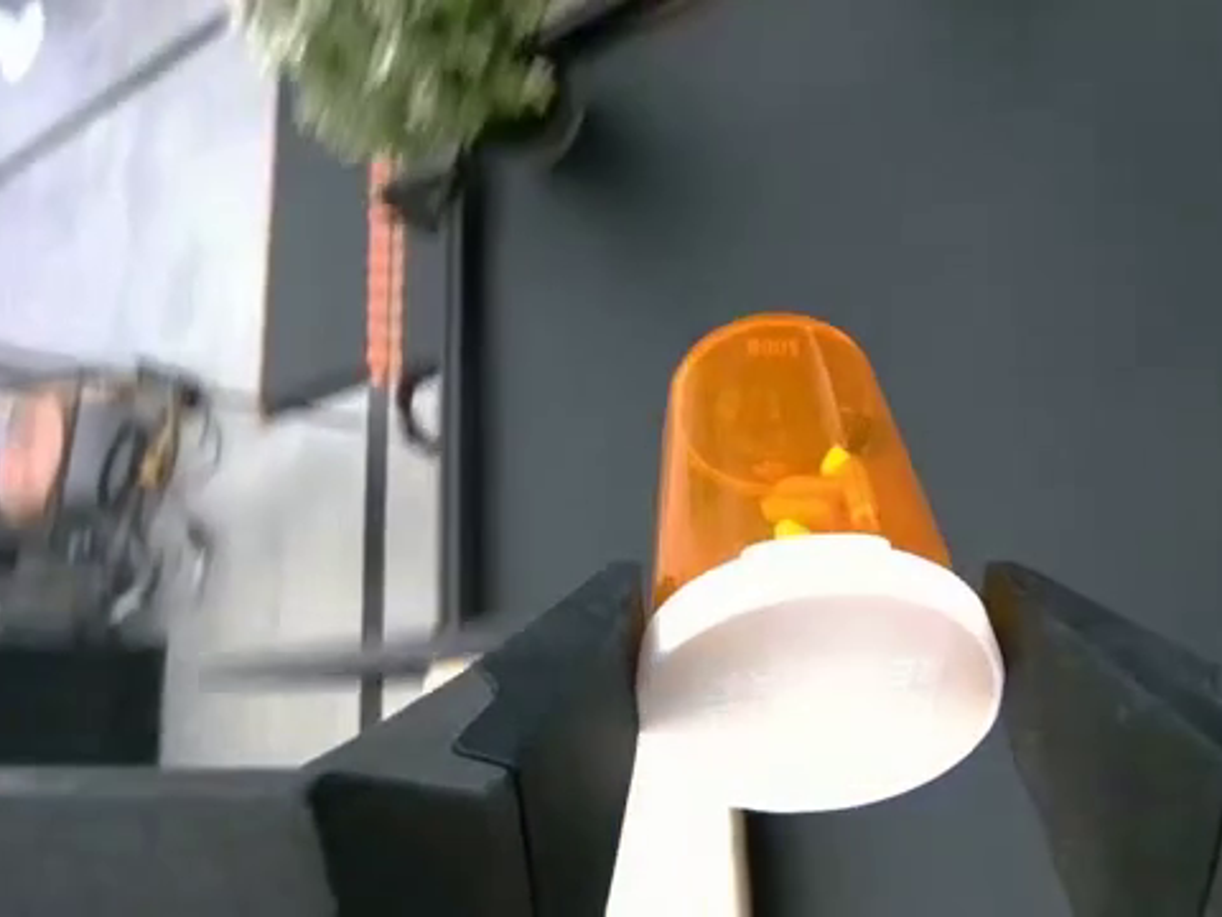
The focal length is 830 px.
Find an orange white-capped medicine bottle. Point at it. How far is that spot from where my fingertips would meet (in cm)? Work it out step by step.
Where the fingertips would meet: at (812, 612), depth ≈ 11.0 cm
Orange white-capped medicine bottle: at (821, 673), depth ≈ 8.8 cm
Ahead = object depth − fingertip depth = 8.8 − 11.0 = -2.2 cm
Right of the fingertips ≈ -0.1 cm
Down from the fingertips ≈ 0.3 cm
Distance = √(ahead² + right² + down²) = √((-2.2)² + (-0.1)² + 0.3²) = 2.2 cm
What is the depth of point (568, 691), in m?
0.073
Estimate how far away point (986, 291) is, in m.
0.412
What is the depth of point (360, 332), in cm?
202.2
